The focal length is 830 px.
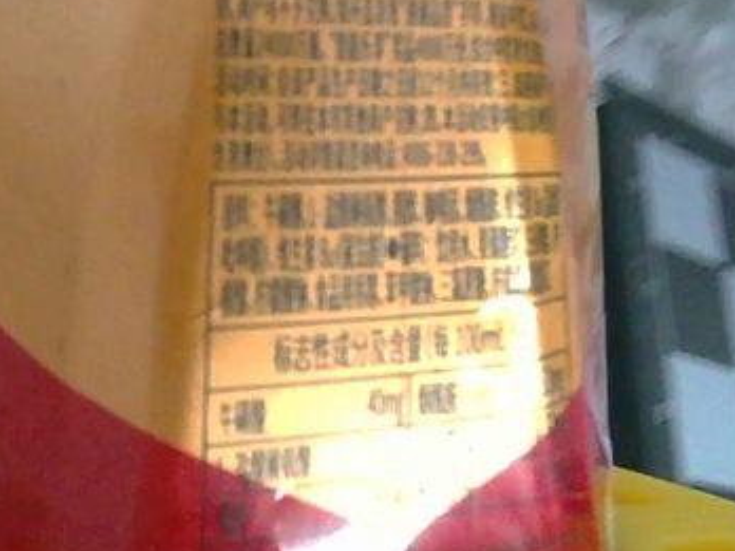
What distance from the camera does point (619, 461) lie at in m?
0.273

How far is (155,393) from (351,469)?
0.038 ft

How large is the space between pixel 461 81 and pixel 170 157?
18 millimetres

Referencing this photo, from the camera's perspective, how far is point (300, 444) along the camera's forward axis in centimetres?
4.5

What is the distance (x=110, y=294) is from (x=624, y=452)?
0.830ft

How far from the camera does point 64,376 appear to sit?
0.042 meters

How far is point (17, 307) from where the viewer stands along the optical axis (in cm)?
4.2

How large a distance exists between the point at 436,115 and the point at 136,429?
0.024 m

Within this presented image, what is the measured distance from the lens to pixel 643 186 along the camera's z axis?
0.303 meters

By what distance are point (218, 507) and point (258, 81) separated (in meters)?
0.023

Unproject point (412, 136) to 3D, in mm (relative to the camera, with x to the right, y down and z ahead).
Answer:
(2, -8, 47)

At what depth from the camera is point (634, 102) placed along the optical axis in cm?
31.2

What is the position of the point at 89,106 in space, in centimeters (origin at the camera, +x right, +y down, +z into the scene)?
(-1.4, -0.9, 4.1)

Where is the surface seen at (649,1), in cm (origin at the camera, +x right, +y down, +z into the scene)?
(13.5, -13.3, 40.8)

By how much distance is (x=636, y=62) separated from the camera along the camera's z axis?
40.9cm

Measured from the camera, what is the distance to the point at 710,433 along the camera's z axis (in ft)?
0.949

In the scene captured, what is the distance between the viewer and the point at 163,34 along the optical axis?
0.137 feet
